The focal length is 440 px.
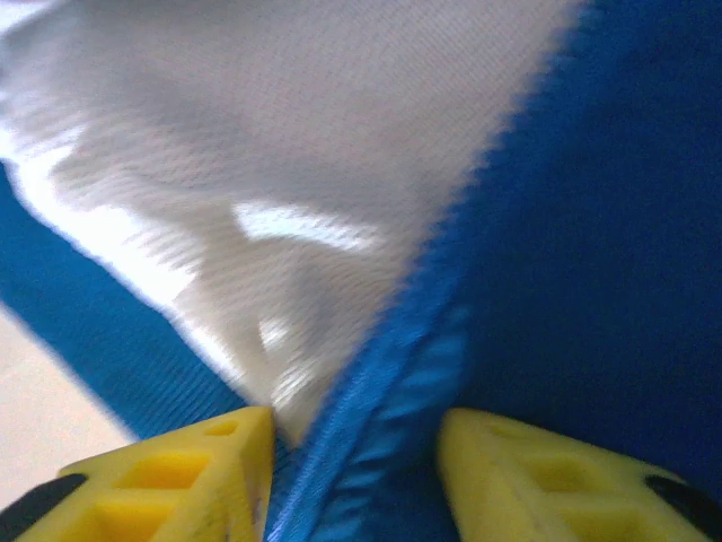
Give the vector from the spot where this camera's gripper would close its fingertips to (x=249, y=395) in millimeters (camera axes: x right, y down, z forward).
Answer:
(-25, -6, 3)

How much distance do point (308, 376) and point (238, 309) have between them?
2.0 cm

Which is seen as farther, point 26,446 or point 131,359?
point 26,446

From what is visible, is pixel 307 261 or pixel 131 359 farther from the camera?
pixel 131 359

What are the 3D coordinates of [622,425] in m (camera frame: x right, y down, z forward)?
(0.049, 0.028, 0.081)

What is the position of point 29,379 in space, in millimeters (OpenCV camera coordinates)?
(-101, 33, 135)

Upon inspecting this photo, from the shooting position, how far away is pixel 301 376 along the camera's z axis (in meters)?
0.092

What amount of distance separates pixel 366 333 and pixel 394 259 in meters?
0.016

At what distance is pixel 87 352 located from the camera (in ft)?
0.383

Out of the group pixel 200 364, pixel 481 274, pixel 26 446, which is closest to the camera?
pixel 481 274

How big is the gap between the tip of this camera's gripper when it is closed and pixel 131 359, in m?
0.063

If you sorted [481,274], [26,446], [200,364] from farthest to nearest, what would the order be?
[26,446] > [200,364] > [481,274]

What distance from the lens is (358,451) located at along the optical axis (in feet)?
0.275

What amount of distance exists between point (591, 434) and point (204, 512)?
6.9cm

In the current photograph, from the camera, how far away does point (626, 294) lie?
7.6cm

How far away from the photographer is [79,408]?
129 mm

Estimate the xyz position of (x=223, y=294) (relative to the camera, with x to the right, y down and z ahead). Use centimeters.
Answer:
(-2.8, 0.5, 9.1)

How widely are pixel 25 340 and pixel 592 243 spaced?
152 mm

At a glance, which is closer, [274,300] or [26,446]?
[274,300]

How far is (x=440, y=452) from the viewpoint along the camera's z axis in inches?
3.45

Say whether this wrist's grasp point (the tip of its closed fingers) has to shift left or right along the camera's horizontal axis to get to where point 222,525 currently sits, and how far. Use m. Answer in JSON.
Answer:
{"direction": "left", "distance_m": 0.019}

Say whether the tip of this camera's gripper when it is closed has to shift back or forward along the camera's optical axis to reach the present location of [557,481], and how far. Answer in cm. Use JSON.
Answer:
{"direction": "back", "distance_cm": 2.4}

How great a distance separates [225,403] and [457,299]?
2.41 inches

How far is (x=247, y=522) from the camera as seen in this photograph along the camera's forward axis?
0.068 meters

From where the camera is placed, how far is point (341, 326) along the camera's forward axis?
3.48 inches

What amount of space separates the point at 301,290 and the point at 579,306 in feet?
0.170

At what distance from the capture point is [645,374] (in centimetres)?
7.8
